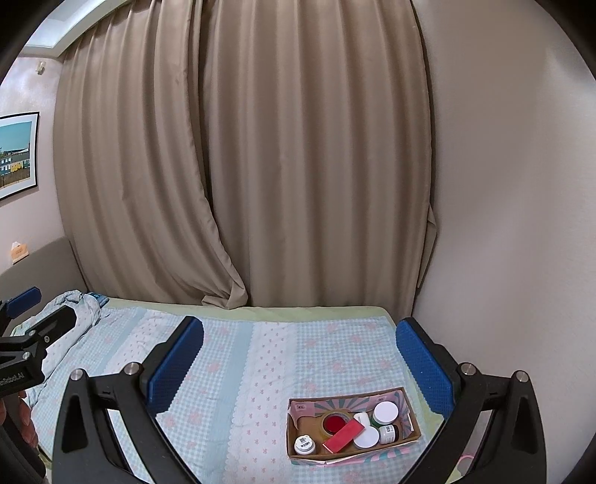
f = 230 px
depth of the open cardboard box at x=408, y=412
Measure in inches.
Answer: Its depth is about 16.2 in.
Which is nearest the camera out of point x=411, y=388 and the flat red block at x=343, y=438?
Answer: It looks like the flat red block at x=343, y=438 is nearer.
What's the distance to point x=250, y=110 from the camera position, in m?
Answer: Close to 0.638 m.
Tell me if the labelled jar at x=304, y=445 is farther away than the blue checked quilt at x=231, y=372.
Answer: no
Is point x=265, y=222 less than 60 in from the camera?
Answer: yes
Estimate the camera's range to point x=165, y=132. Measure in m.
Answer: About 0.631 m.
